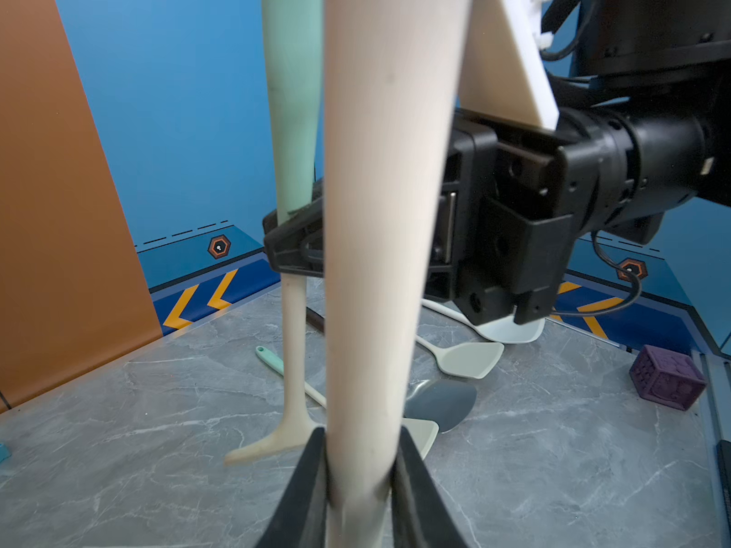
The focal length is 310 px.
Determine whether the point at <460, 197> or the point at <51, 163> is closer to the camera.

the point at <460, 197>

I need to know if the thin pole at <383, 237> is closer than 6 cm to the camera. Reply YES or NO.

YES

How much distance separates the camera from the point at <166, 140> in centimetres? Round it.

~48 cm

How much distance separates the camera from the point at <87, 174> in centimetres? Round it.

~42 cm

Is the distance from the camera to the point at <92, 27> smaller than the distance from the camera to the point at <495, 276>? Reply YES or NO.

NO

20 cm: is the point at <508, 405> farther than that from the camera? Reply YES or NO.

YES

